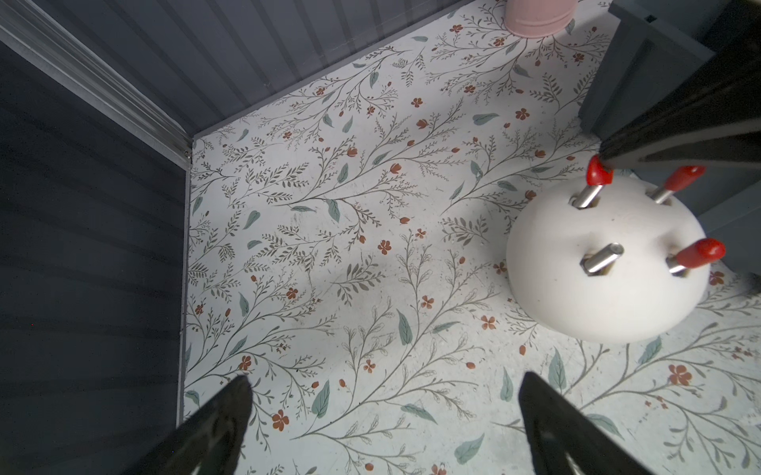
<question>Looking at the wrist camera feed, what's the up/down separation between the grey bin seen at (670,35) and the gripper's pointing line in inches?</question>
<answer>up: 4.9 inches</answer>
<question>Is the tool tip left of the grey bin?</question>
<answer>yes</answer>
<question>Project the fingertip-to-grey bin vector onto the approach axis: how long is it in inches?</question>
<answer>7.1 inches</answer>
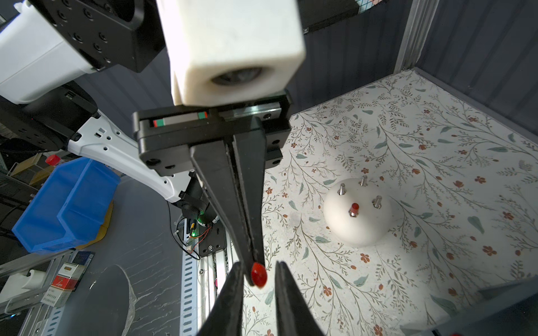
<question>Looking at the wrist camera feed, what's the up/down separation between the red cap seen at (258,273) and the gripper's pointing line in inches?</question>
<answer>down: 0.4 inches</answer>
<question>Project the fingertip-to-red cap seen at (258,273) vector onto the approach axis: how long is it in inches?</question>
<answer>0.3 inches</answer>
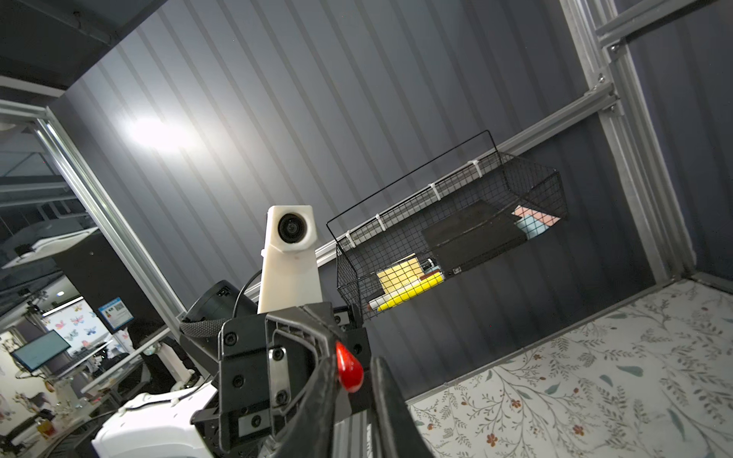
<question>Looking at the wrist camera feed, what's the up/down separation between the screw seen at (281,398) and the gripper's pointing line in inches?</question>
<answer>down: 1.9 inches</answer>
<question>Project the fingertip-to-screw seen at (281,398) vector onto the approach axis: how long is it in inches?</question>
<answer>0.7 inches</answer>
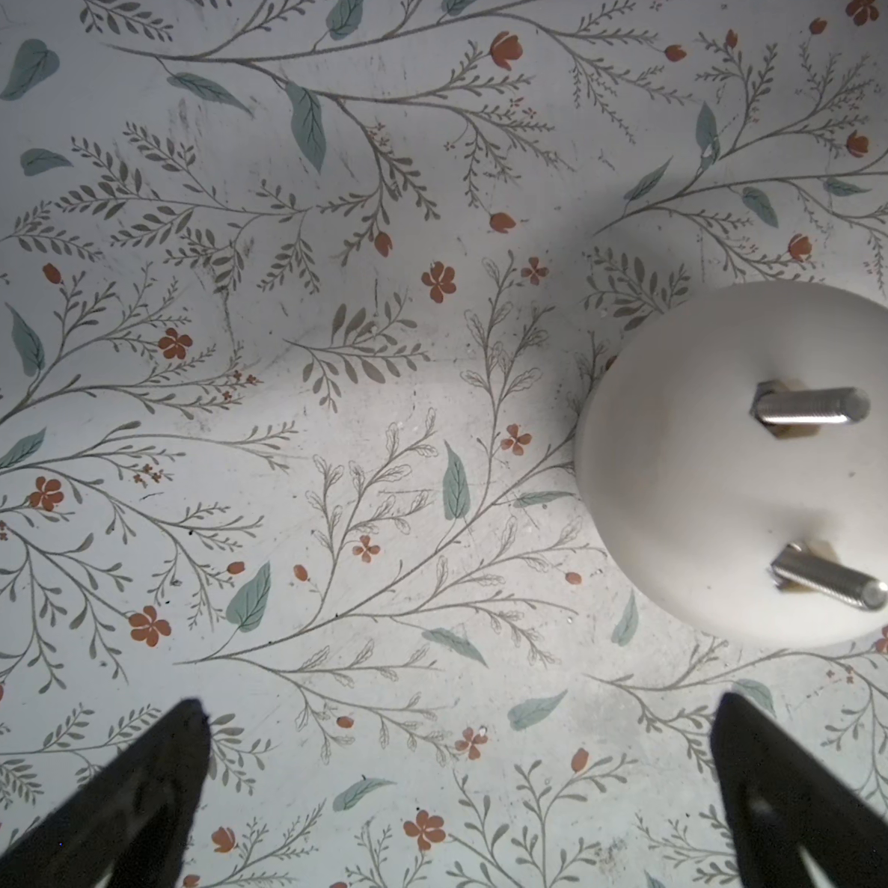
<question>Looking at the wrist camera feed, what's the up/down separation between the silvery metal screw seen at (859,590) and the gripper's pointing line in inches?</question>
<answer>up: 0.4 inches</answer>
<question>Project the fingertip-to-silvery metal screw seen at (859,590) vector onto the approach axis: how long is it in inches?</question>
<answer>0.9 inches</answer>
